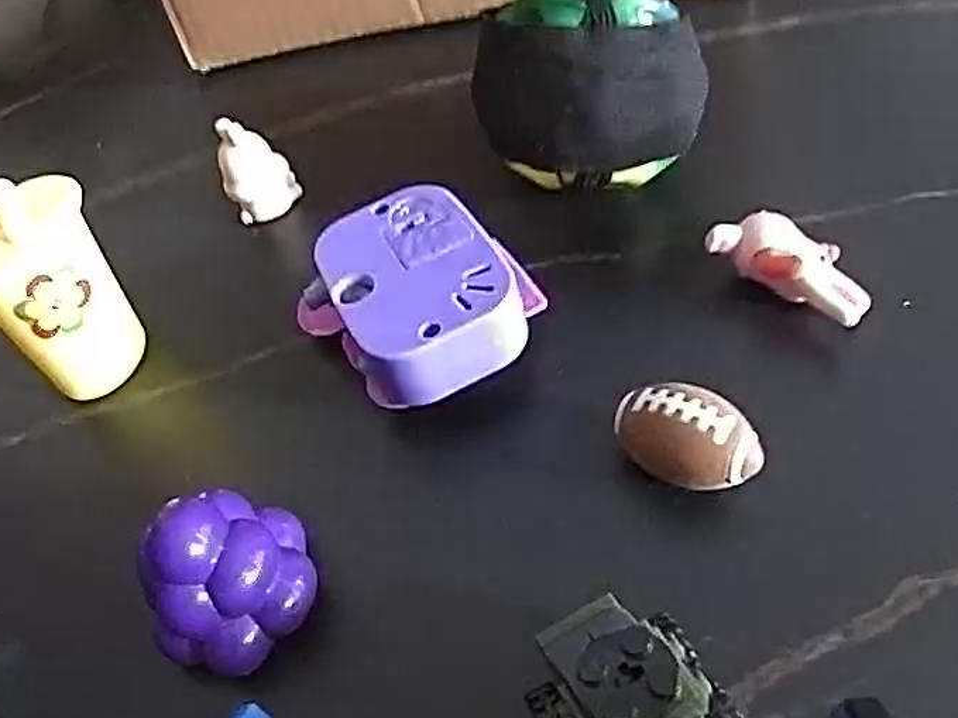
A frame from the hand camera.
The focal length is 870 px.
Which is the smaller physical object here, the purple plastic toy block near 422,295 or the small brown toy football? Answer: The small brown toy football.
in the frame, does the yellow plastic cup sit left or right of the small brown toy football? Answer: Left.
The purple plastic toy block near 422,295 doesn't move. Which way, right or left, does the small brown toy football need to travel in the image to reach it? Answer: Left.
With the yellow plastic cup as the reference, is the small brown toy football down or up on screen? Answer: Down.
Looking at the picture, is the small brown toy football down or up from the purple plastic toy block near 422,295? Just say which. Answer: Down.
